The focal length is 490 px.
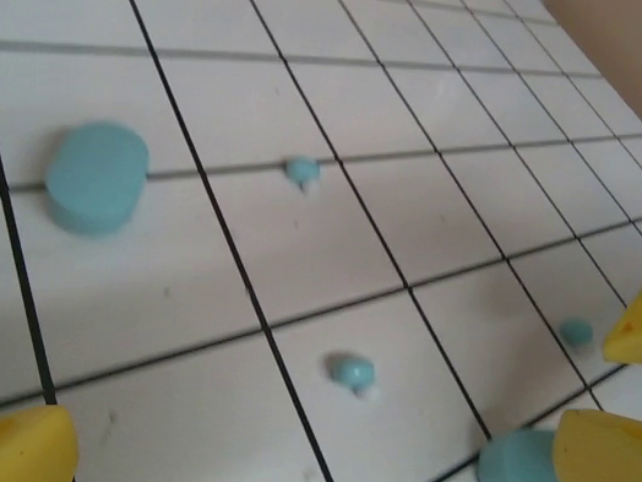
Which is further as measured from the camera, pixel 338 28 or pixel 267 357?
pixel 338 28

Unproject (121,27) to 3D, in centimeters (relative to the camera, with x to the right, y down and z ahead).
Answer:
(-13.1, -14.0, 31.7)

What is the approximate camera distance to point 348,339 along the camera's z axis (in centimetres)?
26.1

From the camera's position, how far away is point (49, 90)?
266mm

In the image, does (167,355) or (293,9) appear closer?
(167,355)

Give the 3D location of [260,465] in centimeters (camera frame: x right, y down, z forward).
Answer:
(-2.6, 9.8, 20.7)

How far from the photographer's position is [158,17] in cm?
33.7

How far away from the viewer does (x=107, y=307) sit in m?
0.215

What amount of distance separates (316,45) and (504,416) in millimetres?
308

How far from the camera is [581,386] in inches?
12.49

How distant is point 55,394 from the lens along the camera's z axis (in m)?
0.188

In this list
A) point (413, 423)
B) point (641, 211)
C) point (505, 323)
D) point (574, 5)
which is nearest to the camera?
point (413, 423)

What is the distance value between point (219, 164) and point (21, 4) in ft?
0.513

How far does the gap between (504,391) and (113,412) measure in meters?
0.217

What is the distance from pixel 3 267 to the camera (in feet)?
0.673

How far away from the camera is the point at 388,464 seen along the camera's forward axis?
0.761ft

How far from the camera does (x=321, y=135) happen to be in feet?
1.124

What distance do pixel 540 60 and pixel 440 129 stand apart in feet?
0.883

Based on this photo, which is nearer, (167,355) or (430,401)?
(167,355)

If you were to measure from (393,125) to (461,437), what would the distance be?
9.24 inches

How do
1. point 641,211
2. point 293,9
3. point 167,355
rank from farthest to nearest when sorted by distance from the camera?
point 641,211 > point 293,9 > point 167,355

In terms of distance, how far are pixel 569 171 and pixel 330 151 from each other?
0.872 feet

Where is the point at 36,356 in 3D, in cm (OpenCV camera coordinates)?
(-11.7, 4.7, 19.2)
